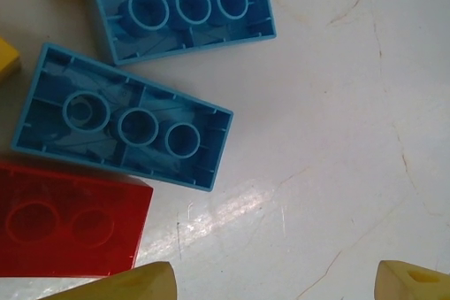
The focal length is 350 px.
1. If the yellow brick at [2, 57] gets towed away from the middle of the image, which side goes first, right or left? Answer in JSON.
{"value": "left"}
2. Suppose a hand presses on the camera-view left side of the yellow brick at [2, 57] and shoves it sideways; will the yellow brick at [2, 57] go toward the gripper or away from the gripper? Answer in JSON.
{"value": "toward the gripper"}
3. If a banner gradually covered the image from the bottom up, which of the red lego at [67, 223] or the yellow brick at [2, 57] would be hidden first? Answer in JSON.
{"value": "the red lego"}
